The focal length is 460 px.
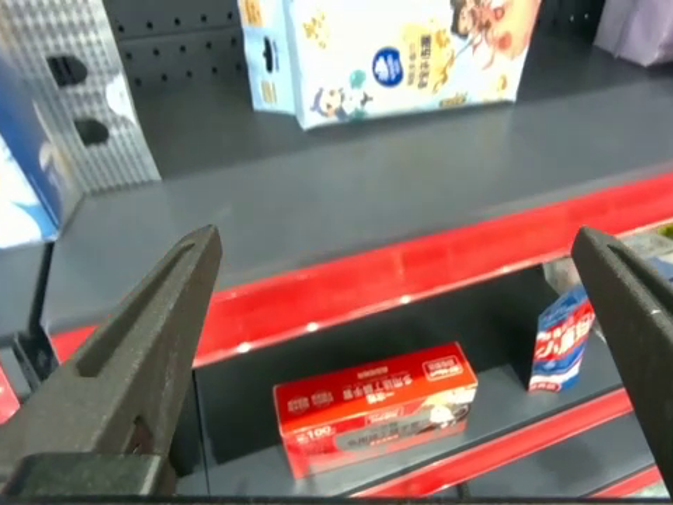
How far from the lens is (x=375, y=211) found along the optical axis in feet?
1.023

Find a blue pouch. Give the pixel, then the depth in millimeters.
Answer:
[562,344], 599 millimeters

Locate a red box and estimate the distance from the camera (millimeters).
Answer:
[373,404], 525 millimeters

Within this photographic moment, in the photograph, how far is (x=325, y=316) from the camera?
11.36 inches

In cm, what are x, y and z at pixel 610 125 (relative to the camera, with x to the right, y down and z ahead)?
(23.9, -11.1, 38.5)

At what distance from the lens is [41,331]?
10.48 inches

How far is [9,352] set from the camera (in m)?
0.247

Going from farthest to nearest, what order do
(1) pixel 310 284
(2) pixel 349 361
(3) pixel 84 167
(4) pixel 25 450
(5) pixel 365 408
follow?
(2) pixel 349 361 > (5) pixel 365 408 > (3) pixel 84 167 > (1) pixel 310 284 > (4) pixel 25 450

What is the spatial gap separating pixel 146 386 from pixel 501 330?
726 millimetres

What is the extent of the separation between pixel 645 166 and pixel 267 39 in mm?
319

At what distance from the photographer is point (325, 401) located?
1.744 ft

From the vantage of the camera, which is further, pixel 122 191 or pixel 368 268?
pixel 122 191

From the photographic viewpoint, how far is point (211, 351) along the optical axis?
27.5 cm

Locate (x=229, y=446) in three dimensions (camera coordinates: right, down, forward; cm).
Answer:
(-14.6, 26.7, 63.2)

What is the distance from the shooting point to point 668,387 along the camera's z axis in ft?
0.275

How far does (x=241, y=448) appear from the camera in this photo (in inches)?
24.75

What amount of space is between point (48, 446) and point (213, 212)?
26.5 centimetres

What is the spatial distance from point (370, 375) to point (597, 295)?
1.519 ft

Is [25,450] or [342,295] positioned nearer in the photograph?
[25,450]
